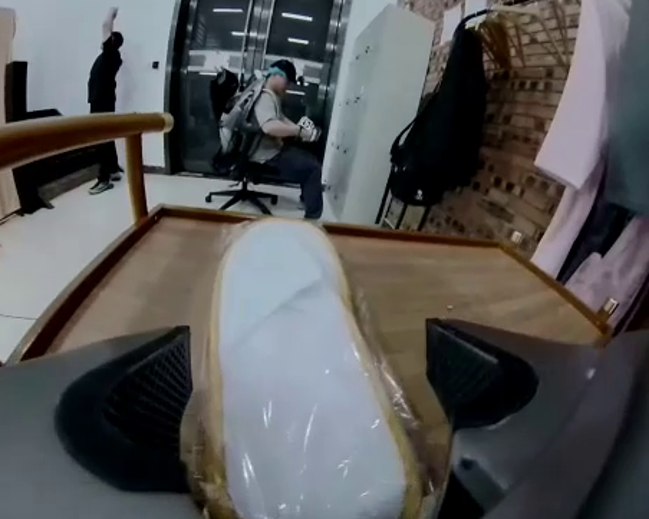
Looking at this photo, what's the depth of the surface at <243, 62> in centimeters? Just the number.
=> 173
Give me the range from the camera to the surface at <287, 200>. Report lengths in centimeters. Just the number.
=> 218
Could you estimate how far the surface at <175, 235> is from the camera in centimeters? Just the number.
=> 22
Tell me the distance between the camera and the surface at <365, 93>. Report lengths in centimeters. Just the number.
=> 138
